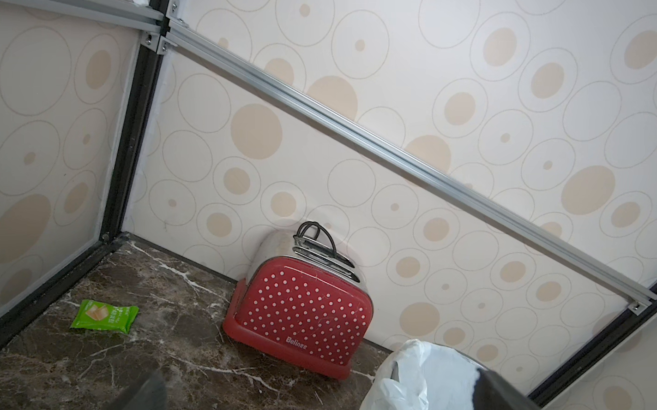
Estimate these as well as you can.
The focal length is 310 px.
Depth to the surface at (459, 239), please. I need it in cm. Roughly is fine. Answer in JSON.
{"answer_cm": 73}
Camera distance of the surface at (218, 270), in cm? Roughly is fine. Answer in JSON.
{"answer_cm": 75}
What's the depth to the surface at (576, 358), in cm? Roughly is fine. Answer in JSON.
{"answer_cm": 84}
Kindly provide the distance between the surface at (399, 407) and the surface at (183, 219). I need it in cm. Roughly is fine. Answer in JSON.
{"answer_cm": 61}
